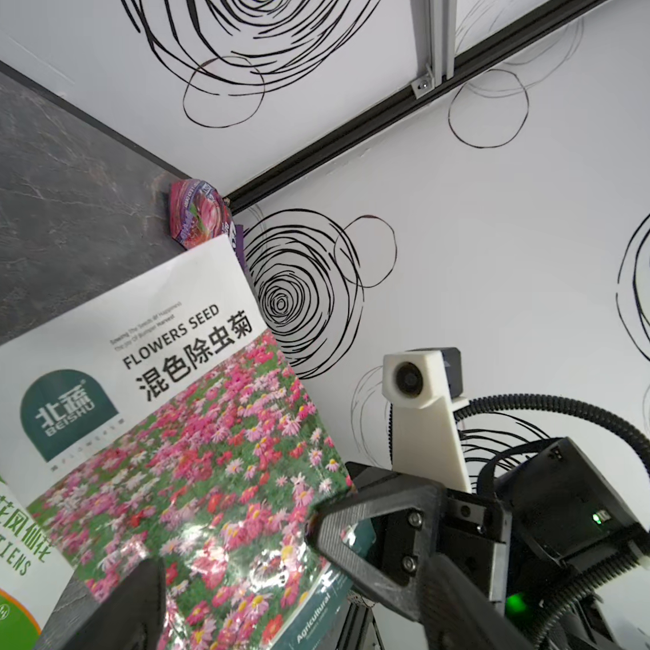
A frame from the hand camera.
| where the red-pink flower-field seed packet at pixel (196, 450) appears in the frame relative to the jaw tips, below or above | above |
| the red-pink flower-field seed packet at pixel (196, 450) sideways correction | left 4 centimeters |
